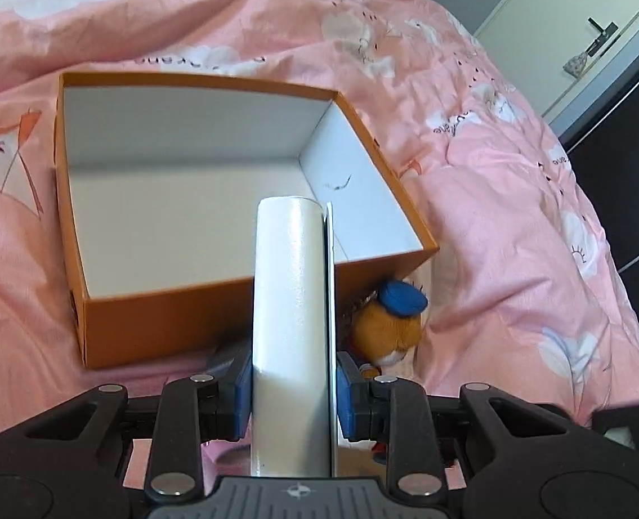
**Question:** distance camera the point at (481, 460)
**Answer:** ~0.08 meters.

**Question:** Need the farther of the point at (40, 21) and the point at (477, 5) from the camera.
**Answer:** The point at (477, 5).

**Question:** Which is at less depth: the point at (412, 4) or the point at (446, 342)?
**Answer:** The point at (446, 342).

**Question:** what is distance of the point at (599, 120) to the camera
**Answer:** ~1.84 meters.

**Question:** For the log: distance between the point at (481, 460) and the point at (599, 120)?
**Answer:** ~2.45 meters.

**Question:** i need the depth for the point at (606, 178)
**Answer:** ~1.84 meters.

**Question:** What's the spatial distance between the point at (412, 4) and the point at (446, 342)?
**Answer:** ~1.23 meters.

